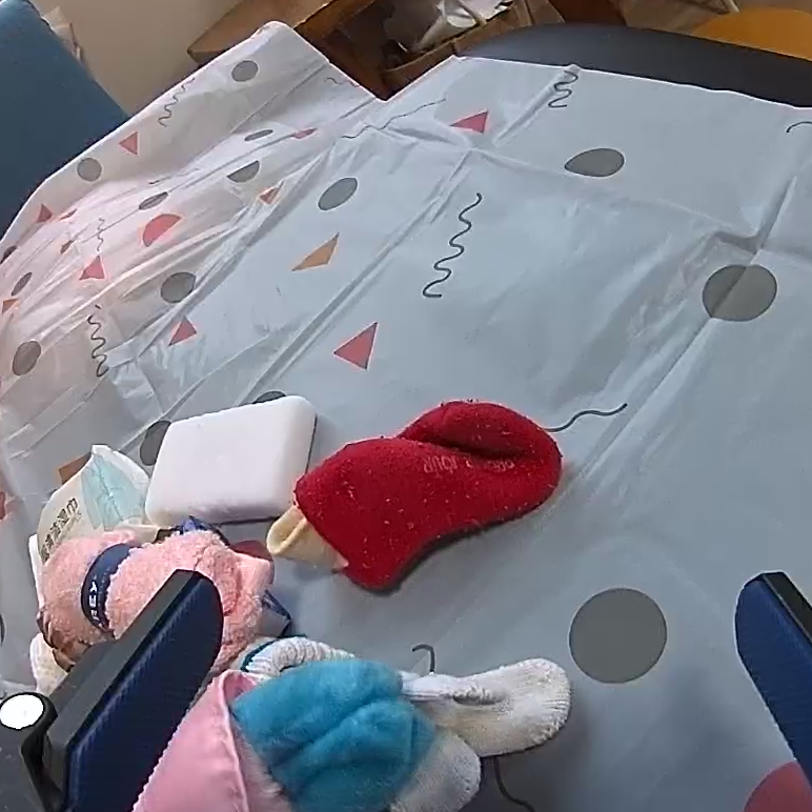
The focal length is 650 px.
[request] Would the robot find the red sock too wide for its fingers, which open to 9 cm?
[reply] No
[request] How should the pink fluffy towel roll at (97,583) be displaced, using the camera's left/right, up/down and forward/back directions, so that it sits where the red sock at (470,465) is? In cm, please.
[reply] right by 15.2; up by 5.2; forward by 0.4
